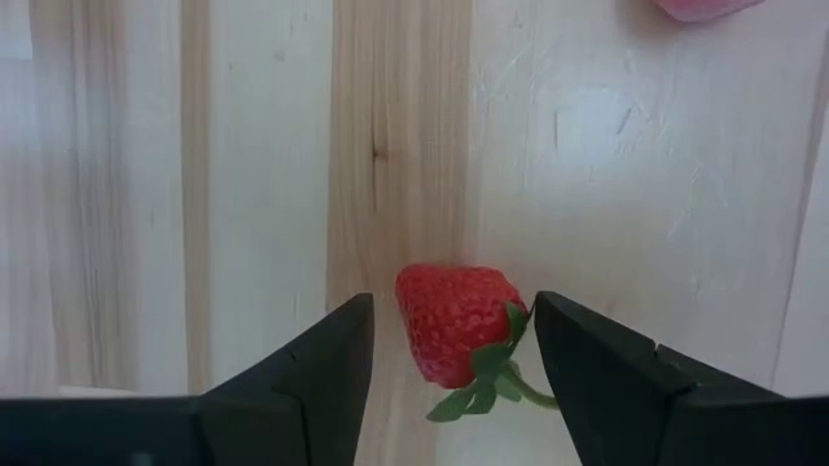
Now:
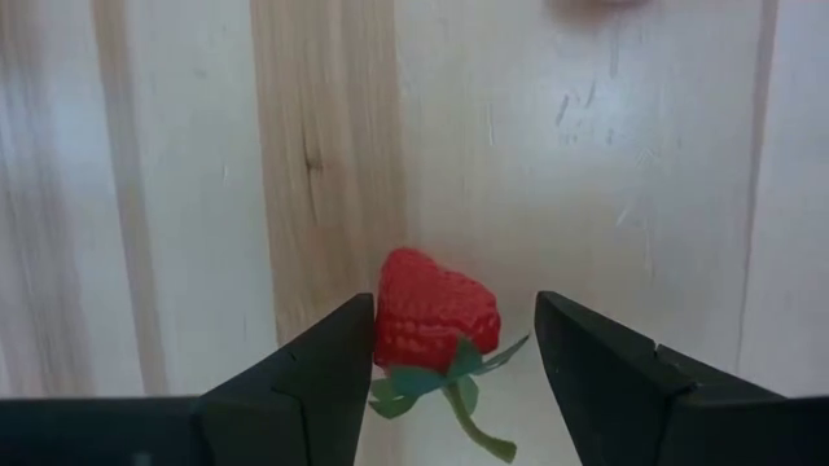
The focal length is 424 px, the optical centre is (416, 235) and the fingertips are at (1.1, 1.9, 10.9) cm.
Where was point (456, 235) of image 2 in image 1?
[511, 234]
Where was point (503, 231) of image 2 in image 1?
[556, 234]
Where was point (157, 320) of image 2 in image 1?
[207, 299]
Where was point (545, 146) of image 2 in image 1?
[605, 156]
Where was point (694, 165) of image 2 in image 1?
[747, 186]
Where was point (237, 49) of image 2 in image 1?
[317, 37]
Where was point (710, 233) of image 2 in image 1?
[756, 254]
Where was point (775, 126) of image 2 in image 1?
[828, 155]
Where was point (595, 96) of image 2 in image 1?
[657, 111]
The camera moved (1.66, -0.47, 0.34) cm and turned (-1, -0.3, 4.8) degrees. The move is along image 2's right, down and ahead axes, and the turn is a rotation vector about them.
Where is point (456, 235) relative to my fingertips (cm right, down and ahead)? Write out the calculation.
In image 1: (511, 234)
Lens distortion: small
Without the rotation = (511, 234) rotated by (1, 0.3, -4.8) degrees = (513, 219)
Disparity in x = 513 − 456 = 57 px
Pixels from centre = 513 − 416 = 97 px
Depth = (focal length × move right − pixels from centre × move ahead) ÷ disparity = (424 × 1.66 − 97 × 0.34) ÷ 57 = (703.84 − 32.98) ÷ 57 = 670.86 ÷ 57 = 11.8 cm
Right of the camera = (x − centre x) × depth ÷ focal length = (456 − 416) × 11.8 ÷ 424 = 1.1 cm
Down from the camera = (y − centre y) × depth ÷ focal length = (235 − 235) × 11.8 ÷ 424 = 0.0 cm
From the fingertips = (right, down, depth) − fingertips = (1.1, 0.0, 11.8) − (1.1, 1.9, 10.9) = (0.0, -1.9, 0.9) cm
If I closed now, would that point be between the fingertips? maybe
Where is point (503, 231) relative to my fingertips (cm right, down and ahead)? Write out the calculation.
In image 1: (556, 234)
Lens distortion: small
Without the rotation = (556, 234) rotated by (1, 0.3, -4.8) degrees = (558, 215)
Disparity in x = 558 − 503 = 55 px
Pixels from centre = 558 − 416 = 142 px
Depth = (focal length × move right − pixels from centre × move ahead) ÷ disparity = (424 × 1.66 − 142 × 0.34) ÷ 55 = (703.84 − 48.28) ÷ 55 = 655.56 ÷ 55 = 11.9 cm
Right of the camera = (x − centre x) × depth ÷ focal length = (503 − 416) × 11.9 ÷ 424 = 2.4 cm
Down from the camera = (y − centre y) × depth ÷ focal length = (231 − 235) × 11.9 ÷ 424 = -0.1 cm
From the fingertips = (right, down, depth) − fingertips = (2.4, -0.1, 11.9) − (1.1, 1.9, 10.9) = (1.3, -2.0, 1.0) cm
If I closed now, would that point be between the fingertips? no
